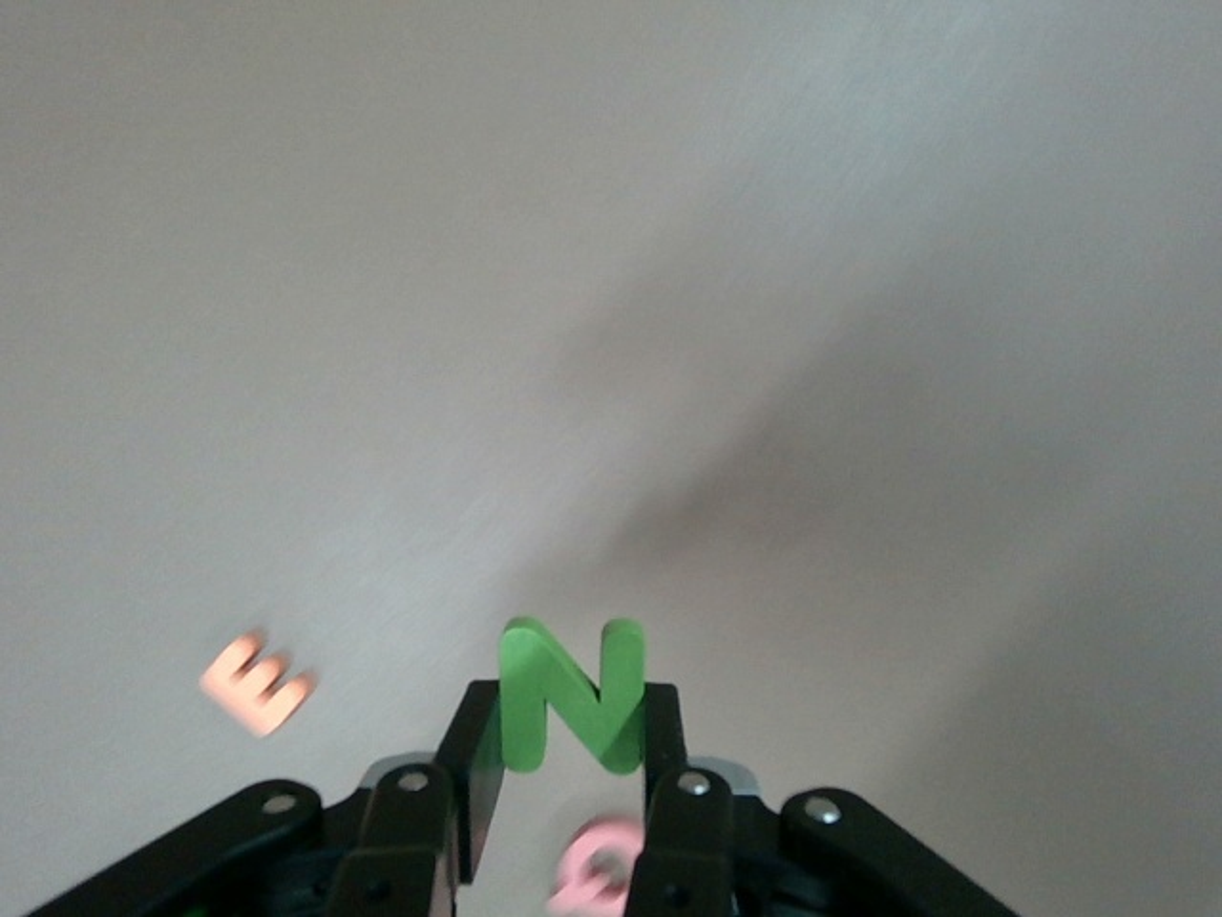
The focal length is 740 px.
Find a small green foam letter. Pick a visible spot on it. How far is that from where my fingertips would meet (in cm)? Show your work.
Where the fingertips would meet: pixel (570, 746), depth ~ 16.4 cm
Small green foam letter: pixel (541, 677), depth ~ 15.2 cm
Ahead = object depth - fingertip depth = 15.2 - 16.4 = -1.2 cm
Right of the fingertips ~ -0.5 cm
Down from the fingertips ~ -1.9 cm
Straight-line distance = sqrt(ahead**2 + right**2 + down**2) = sqrt((-1.2)**2 + (-0.5)**2 + (-1.9)**2) = 2.3 cm
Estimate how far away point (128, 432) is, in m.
0.26
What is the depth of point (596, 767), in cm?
26.4
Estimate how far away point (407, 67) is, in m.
0.26
